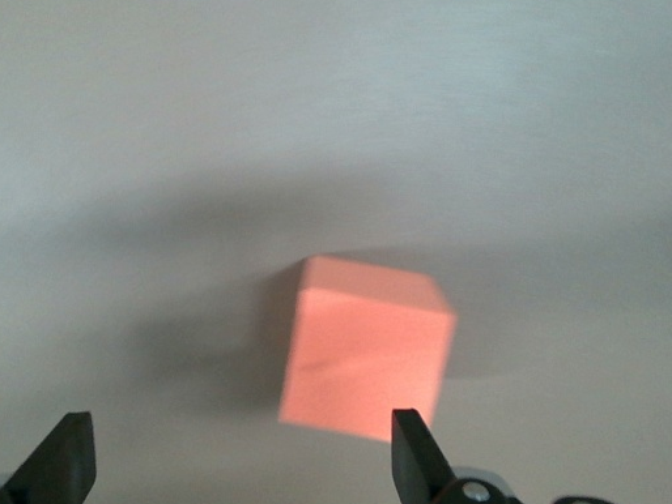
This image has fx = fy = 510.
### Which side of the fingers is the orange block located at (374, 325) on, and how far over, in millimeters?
Right 49mm

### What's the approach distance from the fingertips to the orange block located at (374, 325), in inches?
1.5in

